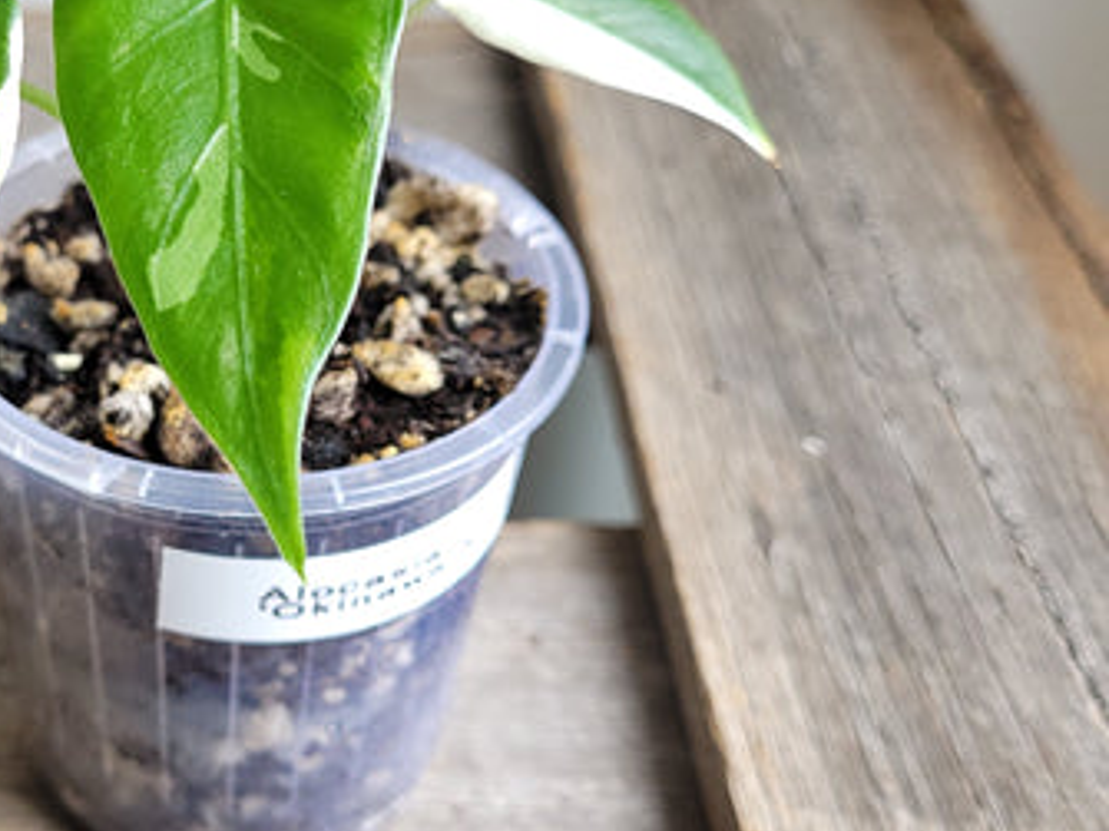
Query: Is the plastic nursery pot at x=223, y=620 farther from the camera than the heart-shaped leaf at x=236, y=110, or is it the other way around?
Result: the plastic nursery pot
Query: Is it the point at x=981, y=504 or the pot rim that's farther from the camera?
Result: the point at x=981, y=504
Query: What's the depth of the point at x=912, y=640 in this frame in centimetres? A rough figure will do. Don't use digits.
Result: forty-seven centimetres
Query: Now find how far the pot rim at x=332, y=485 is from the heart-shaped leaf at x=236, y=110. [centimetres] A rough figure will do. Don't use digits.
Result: seven centimetres
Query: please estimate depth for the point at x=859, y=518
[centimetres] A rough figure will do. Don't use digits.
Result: forty-nine centimetres
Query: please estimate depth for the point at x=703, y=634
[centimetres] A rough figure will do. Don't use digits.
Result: forty-seven centimetres
